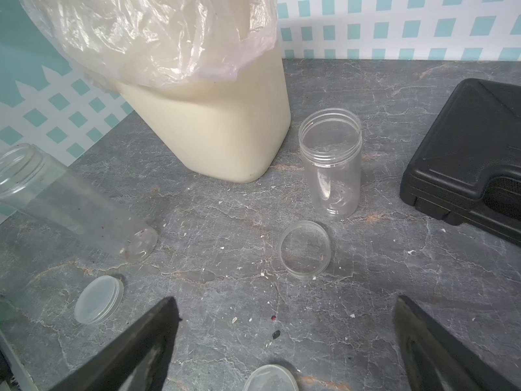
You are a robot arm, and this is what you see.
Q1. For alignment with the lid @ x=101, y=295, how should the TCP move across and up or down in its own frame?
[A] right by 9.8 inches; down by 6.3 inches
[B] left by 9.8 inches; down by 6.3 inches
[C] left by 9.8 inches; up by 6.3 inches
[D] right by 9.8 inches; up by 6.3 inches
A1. B

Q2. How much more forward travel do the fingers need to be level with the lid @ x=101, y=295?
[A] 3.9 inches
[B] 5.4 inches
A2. B

